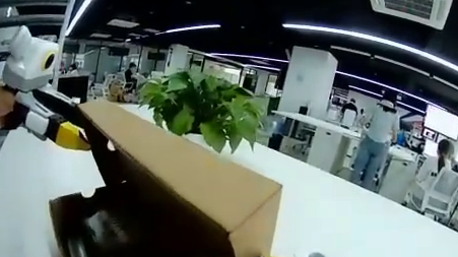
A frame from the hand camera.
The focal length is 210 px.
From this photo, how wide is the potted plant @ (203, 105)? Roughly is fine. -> 163 mm.
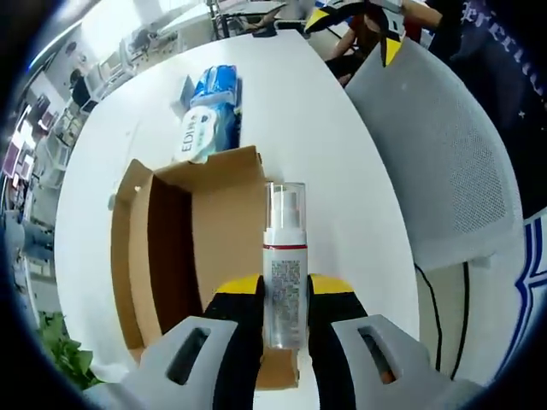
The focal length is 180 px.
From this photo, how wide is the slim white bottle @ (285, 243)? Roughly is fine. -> 27 mm.
